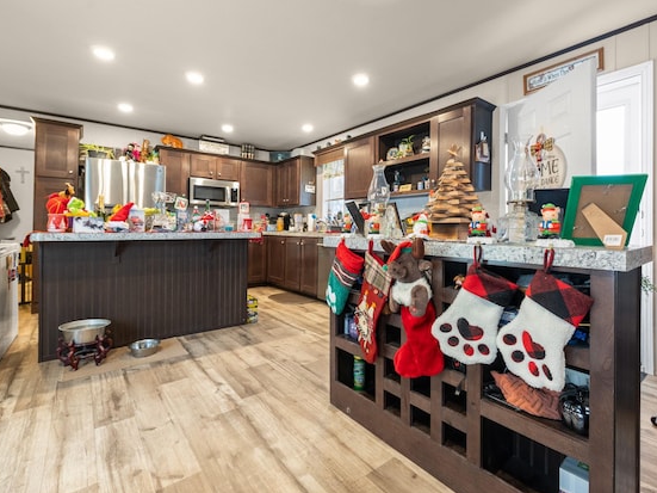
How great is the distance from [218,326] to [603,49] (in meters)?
3.97

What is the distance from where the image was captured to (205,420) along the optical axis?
1.68 metres

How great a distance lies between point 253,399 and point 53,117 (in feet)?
15.5

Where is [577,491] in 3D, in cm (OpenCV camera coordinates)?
(75, 73, 96)

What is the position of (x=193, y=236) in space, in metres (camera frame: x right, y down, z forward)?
(-1.14, -0.08, 2.79)

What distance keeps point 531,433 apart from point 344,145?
3987 millimetres

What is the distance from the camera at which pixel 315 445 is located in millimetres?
1471

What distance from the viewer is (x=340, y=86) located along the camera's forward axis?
3.37 meters

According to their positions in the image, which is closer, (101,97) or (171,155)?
(101,97)

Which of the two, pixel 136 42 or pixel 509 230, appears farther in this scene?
pixel 136 42

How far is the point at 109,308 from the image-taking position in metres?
2.69

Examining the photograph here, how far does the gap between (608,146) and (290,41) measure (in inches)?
101

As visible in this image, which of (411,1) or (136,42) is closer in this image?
(411,1)

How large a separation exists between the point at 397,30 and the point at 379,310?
7.05 ft

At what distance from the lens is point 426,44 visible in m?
2.57

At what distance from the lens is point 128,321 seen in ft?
9.08

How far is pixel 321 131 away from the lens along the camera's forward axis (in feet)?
16.5

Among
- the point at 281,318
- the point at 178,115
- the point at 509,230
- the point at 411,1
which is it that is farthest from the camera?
the point at 178,115

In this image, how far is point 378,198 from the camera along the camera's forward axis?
67.4 inches

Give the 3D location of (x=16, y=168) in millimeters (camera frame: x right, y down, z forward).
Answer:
(-4425, -1101, 4690)

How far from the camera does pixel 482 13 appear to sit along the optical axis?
2.17m

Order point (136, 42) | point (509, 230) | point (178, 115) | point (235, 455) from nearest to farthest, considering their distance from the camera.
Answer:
point (509, 230), point (235, 455), point (136, 42), point (178, 115)

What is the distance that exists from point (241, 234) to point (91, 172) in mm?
2519
